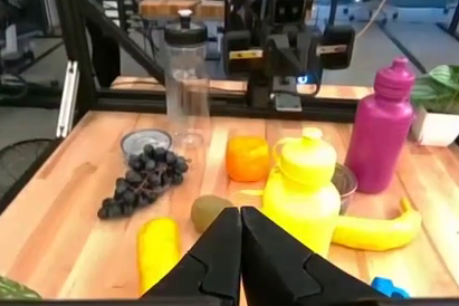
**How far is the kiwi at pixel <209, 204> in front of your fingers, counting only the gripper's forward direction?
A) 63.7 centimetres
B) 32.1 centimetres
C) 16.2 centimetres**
B)

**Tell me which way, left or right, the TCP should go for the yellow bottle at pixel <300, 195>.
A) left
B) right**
B)

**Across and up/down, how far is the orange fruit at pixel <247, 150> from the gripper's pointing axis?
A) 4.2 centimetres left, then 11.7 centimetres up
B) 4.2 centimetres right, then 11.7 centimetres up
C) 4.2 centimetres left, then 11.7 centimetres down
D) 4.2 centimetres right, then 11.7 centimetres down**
D)

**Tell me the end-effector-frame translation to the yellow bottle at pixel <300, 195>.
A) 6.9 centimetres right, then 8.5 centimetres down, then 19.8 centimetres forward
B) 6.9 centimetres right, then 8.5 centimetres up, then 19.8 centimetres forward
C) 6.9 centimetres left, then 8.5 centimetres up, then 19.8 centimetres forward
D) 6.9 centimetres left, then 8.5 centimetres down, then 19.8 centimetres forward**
A)

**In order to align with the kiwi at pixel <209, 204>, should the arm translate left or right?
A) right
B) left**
B)

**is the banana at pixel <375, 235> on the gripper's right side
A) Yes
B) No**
A)

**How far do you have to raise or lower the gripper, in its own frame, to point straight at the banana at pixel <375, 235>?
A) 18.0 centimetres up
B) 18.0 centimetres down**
B)

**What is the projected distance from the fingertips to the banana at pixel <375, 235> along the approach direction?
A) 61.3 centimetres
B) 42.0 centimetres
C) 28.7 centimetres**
C)

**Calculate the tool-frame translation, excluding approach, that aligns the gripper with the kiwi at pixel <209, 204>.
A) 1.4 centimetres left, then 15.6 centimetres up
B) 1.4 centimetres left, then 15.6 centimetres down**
B)

